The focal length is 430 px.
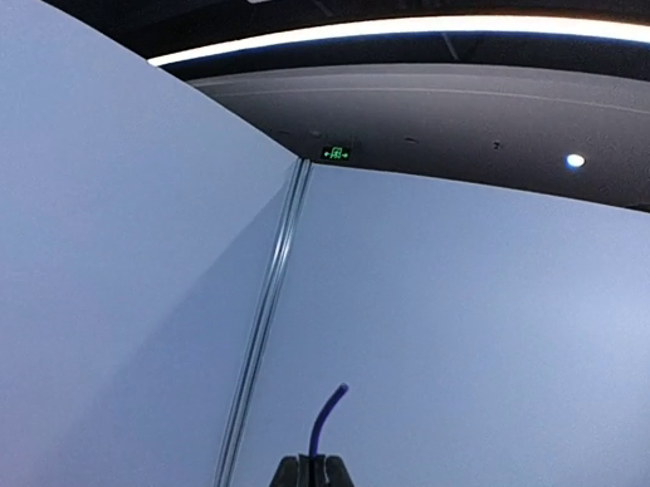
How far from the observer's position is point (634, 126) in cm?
211.6

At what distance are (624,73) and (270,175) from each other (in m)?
2.347

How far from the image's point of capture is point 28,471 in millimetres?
526

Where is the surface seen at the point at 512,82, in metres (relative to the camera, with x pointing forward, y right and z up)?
(2.244, 1.104, 0.952)

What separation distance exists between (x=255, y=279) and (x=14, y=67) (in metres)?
0.665

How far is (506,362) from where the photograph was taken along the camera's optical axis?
722 mm

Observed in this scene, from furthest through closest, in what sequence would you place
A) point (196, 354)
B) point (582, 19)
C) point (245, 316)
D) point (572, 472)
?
point (582, 19) > point (245, 316) > point (196, 354) > point (572, 472)

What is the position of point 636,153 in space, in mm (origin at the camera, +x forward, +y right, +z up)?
(2405, 2170, 636)

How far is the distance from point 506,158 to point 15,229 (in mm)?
3545

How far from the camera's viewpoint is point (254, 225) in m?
0.930

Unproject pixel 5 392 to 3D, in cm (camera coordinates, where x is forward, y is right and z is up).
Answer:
(49.6, -48.3, -22.3)

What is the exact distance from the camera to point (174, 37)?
3.413 meters

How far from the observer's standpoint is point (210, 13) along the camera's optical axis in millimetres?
3187

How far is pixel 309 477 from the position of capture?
0.086 meters

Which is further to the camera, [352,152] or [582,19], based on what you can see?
[352,152]

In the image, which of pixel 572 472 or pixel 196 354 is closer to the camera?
pixel 572 472

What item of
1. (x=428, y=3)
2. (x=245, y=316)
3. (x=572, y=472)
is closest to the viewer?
(x=572, y=472)

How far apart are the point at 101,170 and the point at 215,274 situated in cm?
33.5

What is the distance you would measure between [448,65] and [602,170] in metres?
1.573

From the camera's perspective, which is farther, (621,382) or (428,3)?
(428,3)

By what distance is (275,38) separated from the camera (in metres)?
2.424

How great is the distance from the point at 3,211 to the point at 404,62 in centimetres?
259.7

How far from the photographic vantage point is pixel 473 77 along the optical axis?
7.681ft
